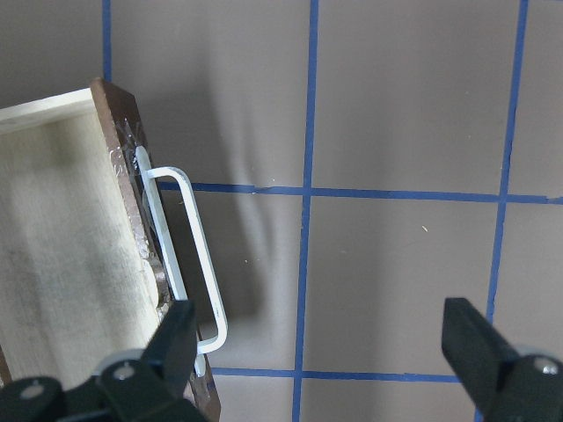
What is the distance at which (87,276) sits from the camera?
1.485 ft

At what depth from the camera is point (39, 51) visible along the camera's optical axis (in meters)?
0.477

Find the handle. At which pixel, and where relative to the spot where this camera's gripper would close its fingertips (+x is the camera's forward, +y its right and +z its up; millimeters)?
[204,251], offset (238, -93, -2)

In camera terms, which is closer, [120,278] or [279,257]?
[120,278]

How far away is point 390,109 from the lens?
493 millimetres

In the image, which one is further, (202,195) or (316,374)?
(316,374)

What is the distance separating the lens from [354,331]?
53.4cm

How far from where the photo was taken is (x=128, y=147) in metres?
0.342

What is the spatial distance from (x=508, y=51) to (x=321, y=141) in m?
0.244

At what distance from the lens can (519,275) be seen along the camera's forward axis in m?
0.522

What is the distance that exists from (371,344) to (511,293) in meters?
0.190

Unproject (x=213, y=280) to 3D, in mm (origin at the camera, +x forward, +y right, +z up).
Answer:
(407, -75, -70)

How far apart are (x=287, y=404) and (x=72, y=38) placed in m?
0.528

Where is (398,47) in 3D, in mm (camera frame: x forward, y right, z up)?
(483, 128, 191)

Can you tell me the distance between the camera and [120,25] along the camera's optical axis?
0.475 metres

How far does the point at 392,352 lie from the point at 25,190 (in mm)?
477

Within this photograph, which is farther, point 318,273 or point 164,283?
point 318,273

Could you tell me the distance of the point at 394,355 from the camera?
0.539 m
